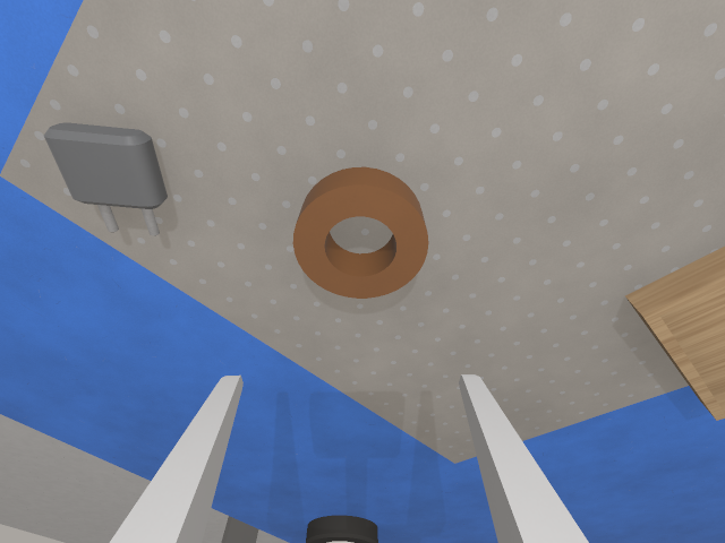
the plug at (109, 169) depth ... 13.7 centimetres.
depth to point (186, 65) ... 12.7 centimetres.
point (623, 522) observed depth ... 41.0 centimetres.
